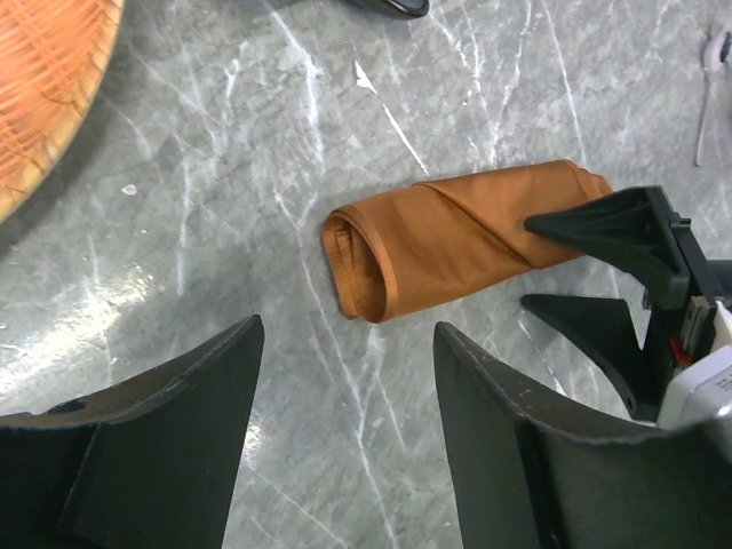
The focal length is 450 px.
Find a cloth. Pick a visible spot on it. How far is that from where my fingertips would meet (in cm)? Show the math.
Where the fingertips would meet: pixel (346, 330), depth ~ 14.9 cm
Cloth: pixel (413, 248), depth ~ 29.0 cm
Forward = object depth - fingertip depth = 29.0 - 14.9 = 14.1 cm
Right of the fingertips ~ 3.8 cm
Down from the fingertips ~ -3.6 cm
Straight-line distance = sqrt(forward**2 + right**2 + down**2) = sqrt(14.1**2 + 3.8**2 + (-3.6)**2) = 15.0 cm
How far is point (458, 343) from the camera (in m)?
0.120
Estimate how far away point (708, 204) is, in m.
0.498
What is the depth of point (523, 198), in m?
0.347
